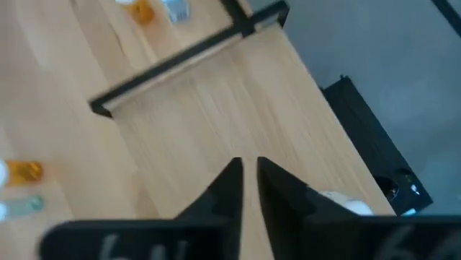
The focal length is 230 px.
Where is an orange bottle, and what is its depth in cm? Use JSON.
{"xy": [21, 172], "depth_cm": 34.2}
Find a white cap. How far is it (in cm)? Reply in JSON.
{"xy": [3, 166], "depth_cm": 31.7}
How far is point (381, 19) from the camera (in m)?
1.222
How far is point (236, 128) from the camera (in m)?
0.226
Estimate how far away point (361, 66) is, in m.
1.185
